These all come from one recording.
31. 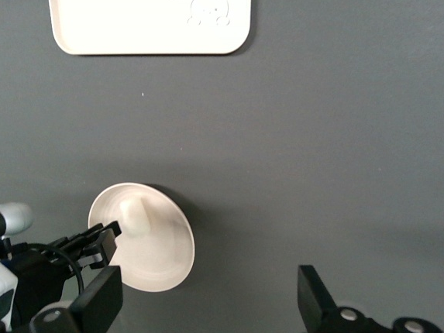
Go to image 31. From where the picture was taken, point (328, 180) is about forty-two centimetres away.
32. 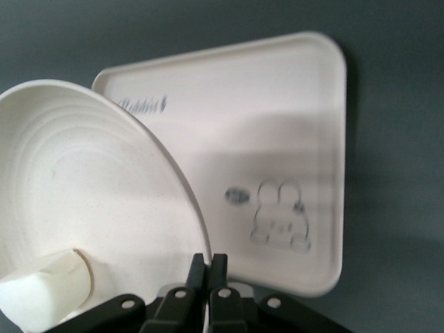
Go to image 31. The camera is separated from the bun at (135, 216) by fifty-one centimetres.
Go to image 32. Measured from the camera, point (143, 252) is nineteen centimetres away.
